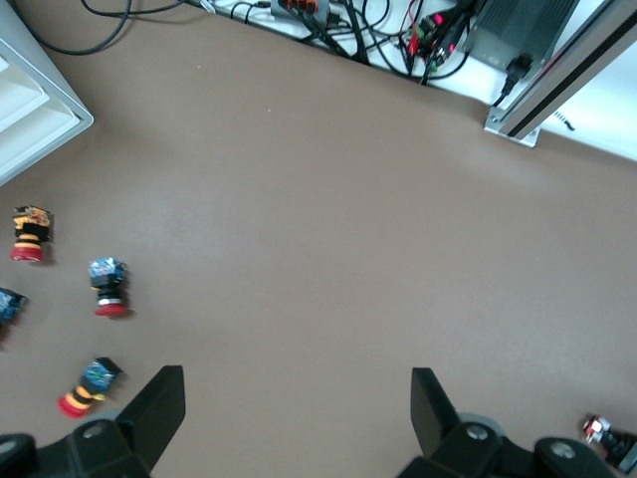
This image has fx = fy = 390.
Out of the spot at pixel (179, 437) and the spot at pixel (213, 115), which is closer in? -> The spot at pixel (179, 437)
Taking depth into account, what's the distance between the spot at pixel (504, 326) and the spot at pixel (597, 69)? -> About 33.1 cm
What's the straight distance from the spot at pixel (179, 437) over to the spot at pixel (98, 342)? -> About 17.6 cm
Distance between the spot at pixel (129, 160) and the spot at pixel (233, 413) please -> About 40.4 cm
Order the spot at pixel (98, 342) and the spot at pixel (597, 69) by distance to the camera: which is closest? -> The spot at pixel (597, 69)
